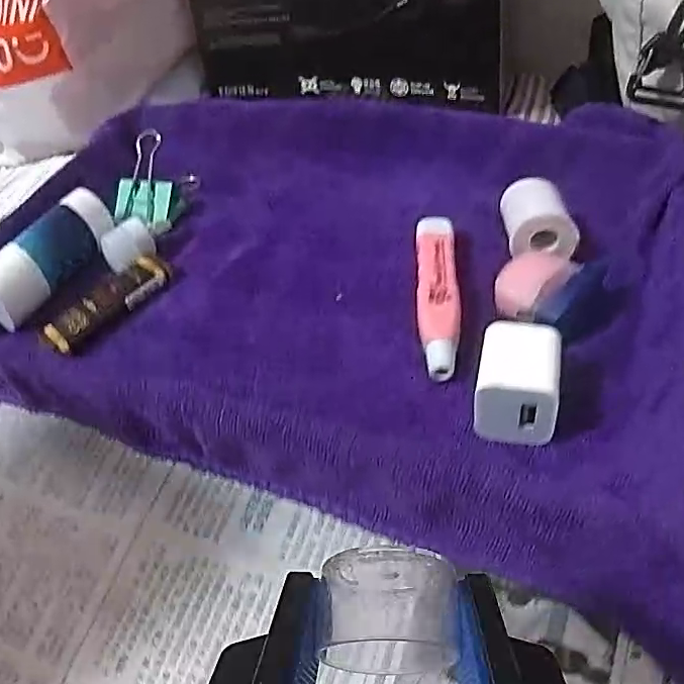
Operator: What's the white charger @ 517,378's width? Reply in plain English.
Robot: About 2.5 centimeters, judging by the image.
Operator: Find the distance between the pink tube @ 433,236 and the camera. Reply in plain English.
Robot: Close to 25.5 centimeters.
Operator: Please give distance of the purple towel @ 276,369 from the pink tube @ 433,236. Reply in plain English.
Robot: Estimated: 8.9 centimeters.
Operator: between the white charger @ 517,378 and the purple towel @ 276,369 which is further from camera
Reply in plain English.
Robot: I think the purple towel.
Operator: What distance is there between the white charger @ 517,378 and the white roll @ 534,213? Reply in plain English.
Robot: Somewhere around 8.9 centimeters.
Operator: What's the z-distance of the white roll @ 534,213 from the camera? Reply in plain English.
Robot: 23.5 centimeters from the camera.
